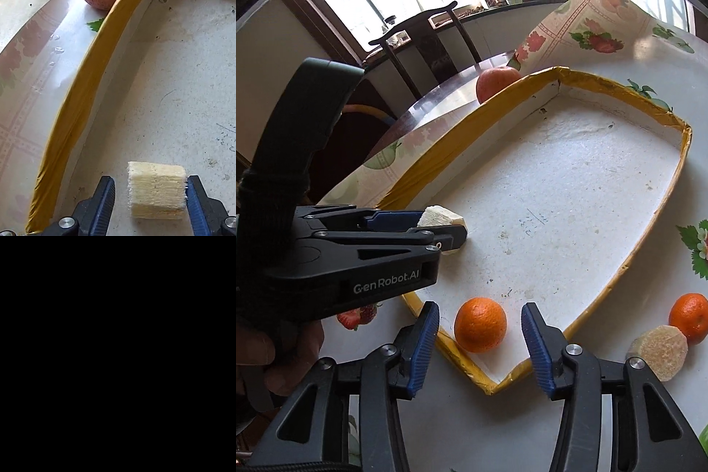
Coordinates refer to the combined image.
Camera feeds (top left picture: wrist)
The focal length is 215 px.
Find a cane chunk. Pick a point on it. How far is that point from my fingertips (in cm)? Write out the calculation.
Where the fingertips would meet: at (149, 182), depth ≈ 13.1 cm
Cane chunk: at (156, 190), depth ≈ 11.5 cm
Ahead = object depth − fingertip depth = 11.5 − 13.1 = -1.6 cm
Right of the fingertips ≈ 0.4 cm
Down from the fingertips ≈ 0.0 cm
Total distance = √(ahead² + right² + down²) = √((-1.6)² + 0.4² + 0.0²) = 1.6 cm
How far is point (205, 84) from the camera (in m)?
0.176
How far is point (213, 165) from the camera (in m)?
0.152
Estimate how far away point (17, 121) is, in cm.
14.3
